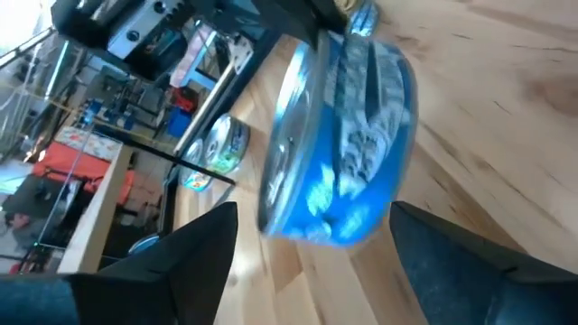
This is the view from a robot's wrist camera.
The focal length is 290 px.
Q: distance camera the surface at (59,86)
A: 4026 mm
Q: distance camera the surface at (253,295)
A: 278 mm
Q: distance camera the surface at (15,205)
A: 3304 mm
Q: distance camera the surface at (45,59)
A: 3908 mm
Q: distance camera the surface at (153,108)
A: 4557 mm
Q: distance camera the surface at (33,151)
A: 4020 mm
